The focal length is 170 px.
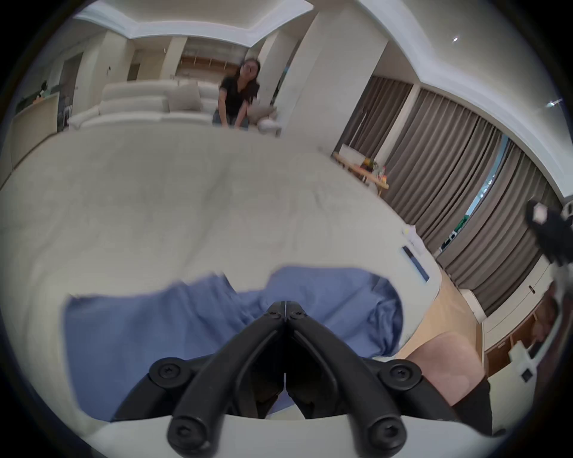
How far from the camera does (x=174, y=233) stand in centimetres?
20.9

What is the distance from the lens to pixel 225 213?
282 millimetres

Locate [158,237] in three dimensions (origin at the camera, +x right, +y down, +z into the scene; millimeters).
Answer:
(-180, 10, 194)

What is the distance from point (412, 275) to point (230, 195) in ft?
1.692

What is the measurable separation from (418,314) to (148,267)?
0.516 meters

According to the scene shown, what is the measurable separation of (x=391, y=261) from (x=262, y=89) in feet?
12.649

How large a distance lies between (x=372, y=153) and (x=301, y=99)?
2137 mm

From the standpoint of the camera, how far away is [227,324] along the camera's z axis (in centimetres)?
15.6

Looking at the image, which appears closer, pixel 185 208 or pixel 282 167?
pixel 185 208

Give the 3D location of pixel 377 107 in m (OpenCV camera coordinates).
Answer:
(1.875, -2.542, 2.596)

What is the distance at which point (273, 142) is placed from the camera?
2.653ft

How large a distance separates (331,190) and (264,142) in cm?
42.7

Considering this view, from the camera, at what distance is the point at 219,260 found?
0.704 feet

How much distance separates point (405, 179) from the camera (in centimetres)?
243.0

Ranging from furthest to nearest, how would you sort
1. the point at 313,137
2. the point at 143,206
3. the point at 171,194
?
1. the point at 313,137
2. the point at 171,194
3. the point at 143,206

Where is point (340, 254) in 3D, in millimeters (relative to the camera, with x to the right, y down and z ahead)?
(108, 49, 325)

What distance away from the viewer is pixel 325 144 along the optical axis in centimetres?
200.3

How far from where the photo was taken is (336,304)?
0.739 feet

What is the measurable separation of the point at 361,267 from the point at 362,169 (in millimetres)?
1774

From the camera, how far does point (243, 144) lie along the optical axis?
61.2 centimetres

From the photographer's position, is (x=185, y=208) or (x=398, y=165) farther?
(x=398, y=165)

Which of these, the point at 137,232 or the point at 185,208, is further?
the point at 185,208

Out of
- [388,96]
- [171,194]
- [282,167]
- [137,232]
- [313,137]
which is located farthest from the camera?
[388,96]
